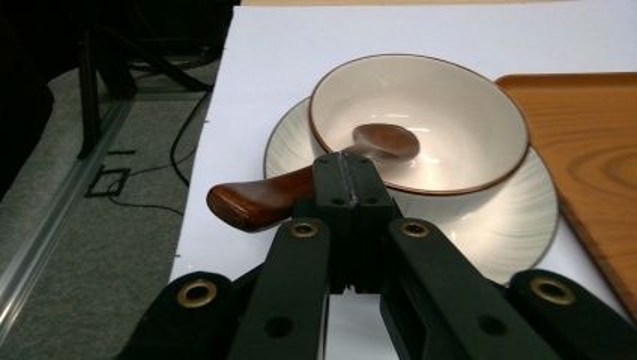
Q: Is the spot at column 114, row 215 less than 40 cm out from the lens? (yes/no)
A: No.
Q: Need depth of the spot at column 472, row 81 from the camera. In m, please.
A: About 0.198 m.
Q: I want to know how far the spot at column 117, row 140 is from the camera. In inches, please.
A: About 47.5 in.
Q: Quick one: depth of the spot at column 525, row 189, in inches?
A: About 8.0 in.
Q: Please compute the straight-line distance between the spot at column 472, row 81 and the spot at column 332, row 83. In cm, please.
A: About 8.6 cm.
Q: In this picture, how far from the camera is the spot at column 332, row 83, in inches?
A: About 7.6 in.
